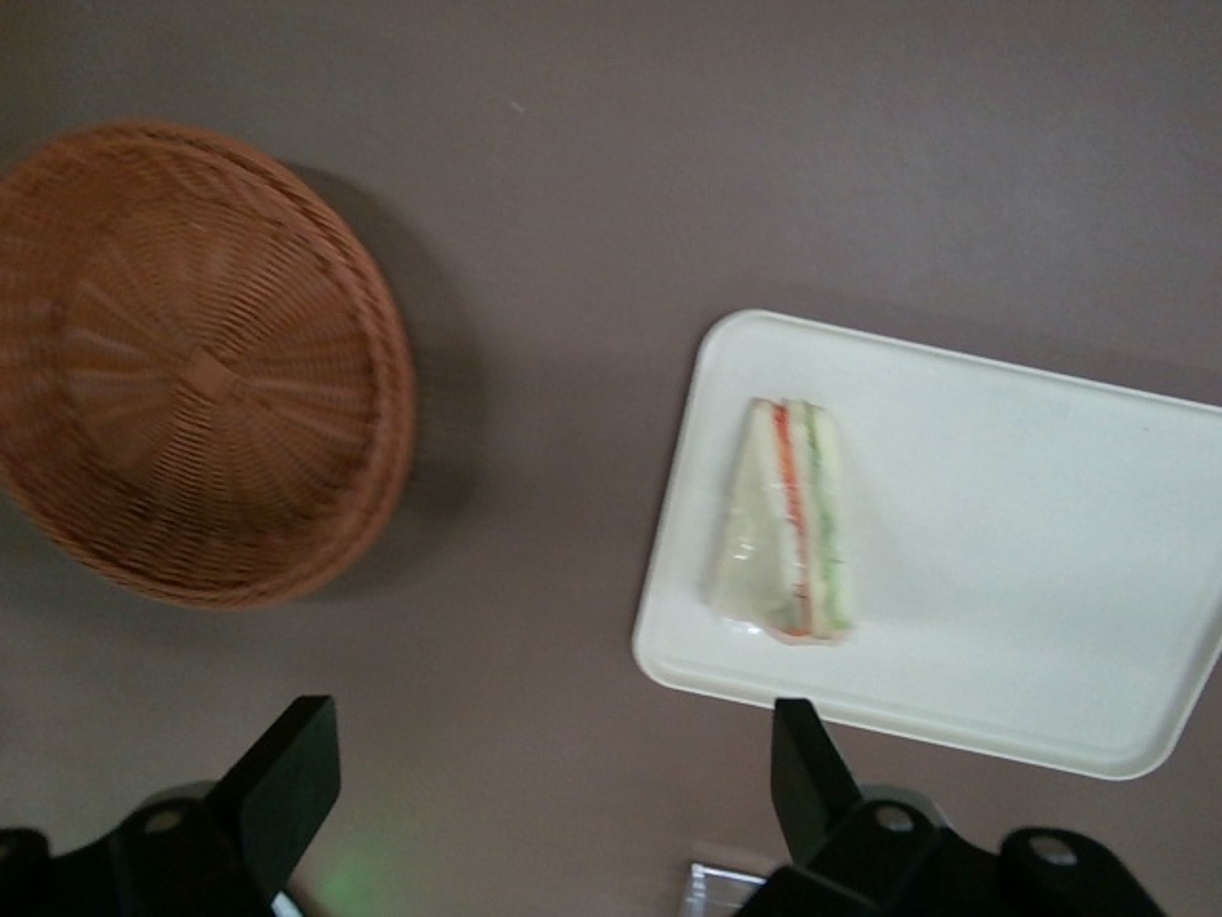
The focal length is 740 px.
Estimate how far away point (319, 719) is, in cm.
13.9
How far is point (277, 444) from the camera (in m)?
0.487
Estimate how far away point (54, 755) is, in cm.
59.2
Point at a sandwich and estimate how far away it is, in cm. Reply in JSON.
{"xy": [791, 526], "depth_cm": 42.4}
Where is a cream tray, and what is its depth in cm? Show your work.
Position in the image: (1011, 554)
Edges: (907, 736), (987, 361)
Size in pixels = sqrt((987 - 907)^2 + (736 - 361)^2) = 383 px
Real size: about 26.5 cm
Depth = focal length * real size / size in pixels = 740 * 26.5 / 383 = 51.2 cm
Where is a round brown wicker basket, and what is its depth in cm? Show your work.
Position in the image: (182, 362)
Edges: (208, 134), (208, 606)
Size in pixels = 606 - 134 = 472 px
Real size: about 28.5 cm
Depth = focal length * real size / size in pixels = 740 * 28.5 / 472 = 44.7 cm
